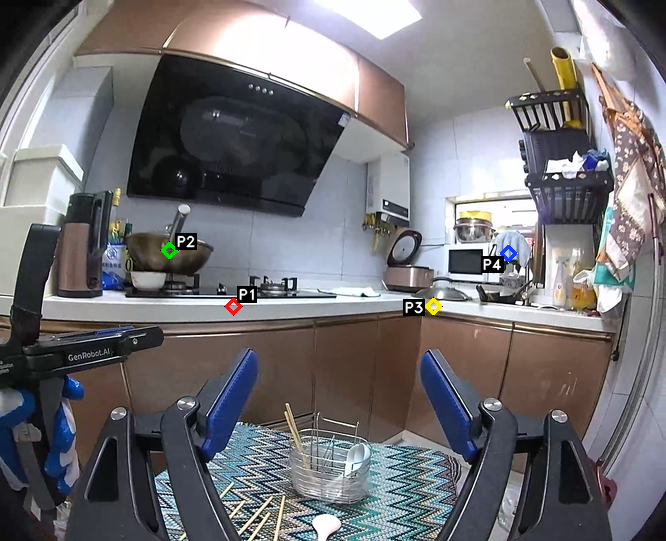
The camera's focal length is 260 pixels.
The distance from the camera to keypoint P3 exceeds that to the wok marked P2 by 51.1 cm.
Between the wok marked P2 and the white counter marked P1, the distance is 27.0 cm.
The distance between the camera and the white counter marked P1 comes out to 61.3 cm.
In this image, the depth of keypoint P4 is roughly 112.5 cm.
